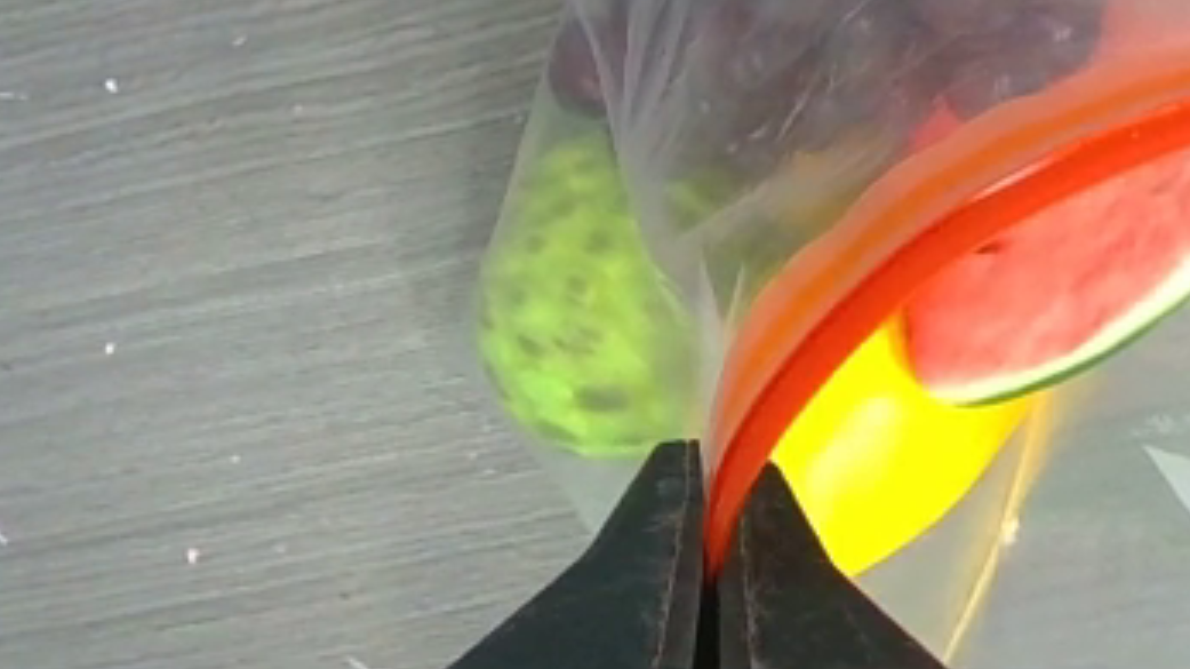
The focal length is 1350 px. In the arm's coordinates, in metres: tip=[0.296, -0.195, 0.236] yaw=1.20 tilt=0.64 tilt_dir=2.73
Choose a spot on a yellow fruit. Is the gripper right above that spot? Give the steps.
Yellow fruit: pixel (879, 468)
Spot straight below the gripper: (688, 218)
Error right in the image ≈ 0.040 m
Error up in the image ≈ -0.044 m
Image right, in the arm's axes = (cos(yaw), sin(yaw)) = (cos(1.20), sin(1.20)) = (0.362, 0.932)
Image up, in the arm's axes = (-sin(yaw), cos(yaw)) = (-0.932, 0.362)
Move = error right * image right + error up * image up = 0.040 * (0.362, 0.932) + (-0.044) * (-0.932, 0.362) = (0.055, 0.021) m
Target = tip + move = (0.296, -0.195) + (0.055, 0.021) = (0.351, -0.174) m
Length of the move = sqrt(0.055^2 + 0.021^2) = 0.059 m
Lined up (within 0.02 m)? 0.059 >= 0.02, so no
